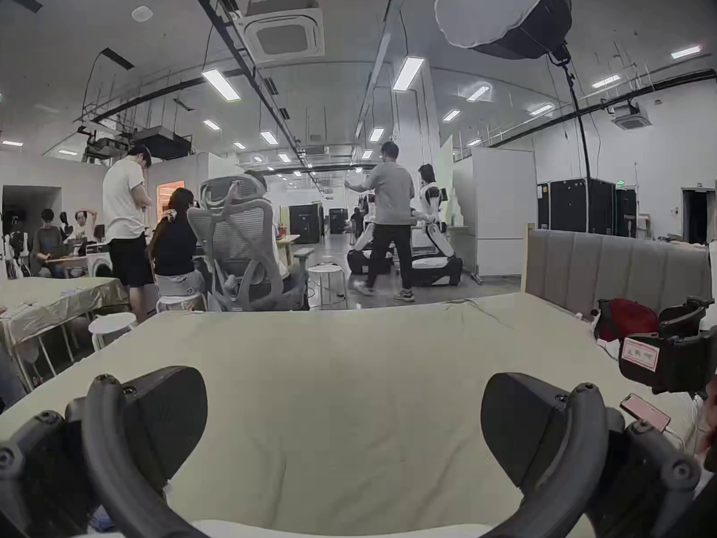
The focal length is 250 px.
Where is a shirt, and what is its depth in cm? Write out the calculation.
Pixel: (392, 181)
Edge pixels: (390, 162), (390, 224)
Apparent size = 224 - 162 = 62 px
True size ≈ 70.1 cm
Depth = focal length * true size / apparent size = 250 * 70.1 / 62 = 282.7 cm
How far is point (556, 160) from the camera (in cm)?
495.5
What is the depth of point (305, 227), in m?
7.232
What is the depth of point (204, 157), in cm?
583.4
